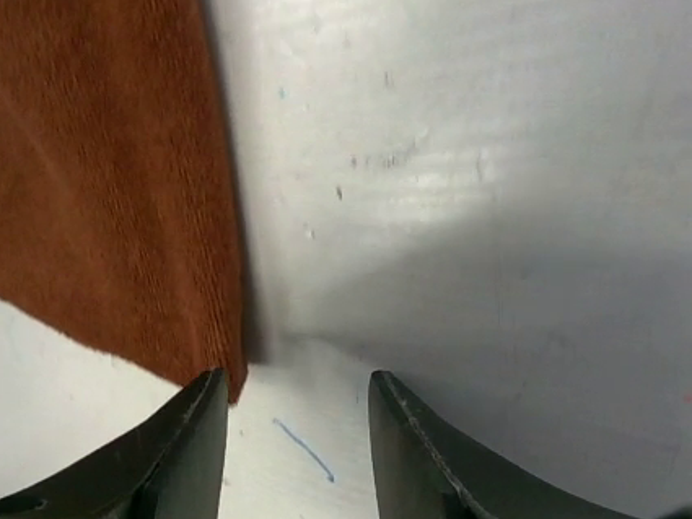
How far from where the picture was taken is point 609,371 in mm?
117

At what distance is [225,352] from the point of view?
168 millimetres

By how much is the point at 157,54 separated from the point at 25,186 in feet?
0.259

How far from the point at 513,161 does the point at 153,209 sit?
0.305ft

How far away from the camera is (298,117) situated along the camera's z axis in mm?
138

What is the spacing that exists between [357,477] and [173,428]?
7.9 centimetres

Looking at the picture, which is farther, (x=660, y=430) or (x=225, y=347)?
(x=225, y=347)

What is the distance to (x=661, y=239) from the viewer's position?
10.5cm

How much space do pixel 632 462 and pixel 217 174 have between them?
0.107 meters

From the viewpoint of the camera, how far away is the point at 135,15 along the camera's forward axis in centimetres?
14.3

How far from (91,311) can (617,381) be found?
14.7 centimetres

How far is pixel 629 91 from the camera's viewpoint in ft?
0.330

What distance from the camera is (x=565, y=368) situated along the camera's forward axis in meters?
0.122

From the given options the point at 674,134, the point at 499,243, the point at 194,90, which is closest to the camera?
the point at 674,134

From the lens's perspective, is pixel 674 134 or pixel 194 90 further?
pixel 194 90

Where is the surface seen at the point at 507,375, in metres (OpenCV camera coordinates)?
(0.032, 0.023, 0.130)

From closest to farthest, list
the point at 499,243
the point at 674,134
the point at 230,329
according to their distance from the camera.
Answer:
1. the point at 674,134
2. the point at 499,243
3. the point at 230,329

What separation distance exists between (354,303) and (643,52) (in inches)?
2.97

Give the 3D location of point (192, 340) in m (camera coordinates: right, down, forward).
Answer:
(-0.042, 0.022, 0.172)

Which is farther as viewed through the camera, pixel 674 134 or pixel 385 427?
pixel 385 427

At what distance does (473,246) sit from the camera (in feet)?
0.408

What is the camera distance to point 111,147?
16.1cm

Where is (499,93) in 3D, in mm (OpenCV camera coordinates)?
(25, -28, 112)
